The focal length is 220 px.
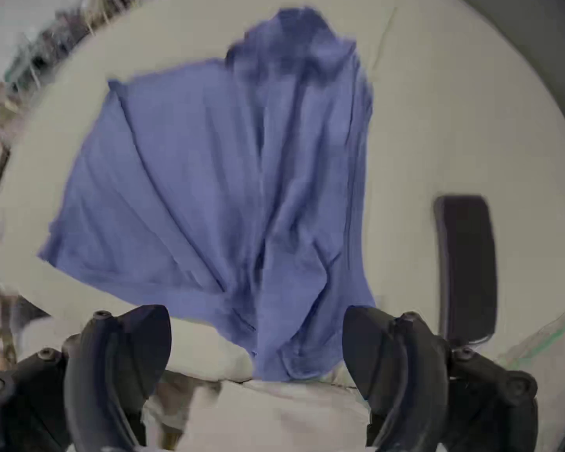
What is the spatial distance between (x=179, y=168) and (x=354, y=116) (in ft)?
0.74

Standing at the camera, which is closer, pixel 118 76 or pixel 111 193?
pixel 111 193

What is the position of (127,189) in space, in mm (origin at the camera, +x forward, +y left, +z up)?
(257, 215, 48)

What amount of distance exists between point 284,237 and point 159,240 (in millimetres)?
150

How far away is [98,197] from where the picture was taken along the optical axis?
0.26 m

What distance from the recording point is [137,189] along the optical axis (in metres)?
0.26

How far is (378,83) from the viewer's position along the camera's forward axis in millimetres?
247

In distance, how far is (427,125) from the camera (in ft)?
0.74

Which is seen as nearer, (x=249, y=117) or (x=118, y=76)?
(x=249, y=117)

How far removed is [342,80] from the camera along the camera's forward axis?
25.0 centimetres

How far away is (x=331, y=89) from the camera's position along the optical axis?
0.25 metres

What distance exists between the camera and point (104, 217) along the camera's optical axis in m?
0.25

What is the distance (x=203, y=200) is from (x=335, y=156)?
0.15 meters

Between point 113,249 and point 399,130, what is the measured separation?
39.8 cm

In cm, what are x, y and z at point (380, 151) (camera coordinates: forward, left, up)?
(22.9, -11.3, 8.2)

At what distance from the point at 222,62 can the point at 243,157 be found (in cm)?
20.4

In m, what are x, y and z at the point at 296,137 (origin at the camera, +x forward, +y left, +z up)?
(0.238, -0.017, 0.100)

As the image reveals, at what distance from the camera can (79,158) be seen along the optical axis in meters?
0.30

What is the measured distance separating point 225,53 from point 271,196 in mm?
290

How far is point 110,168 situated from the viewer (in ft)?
0.89
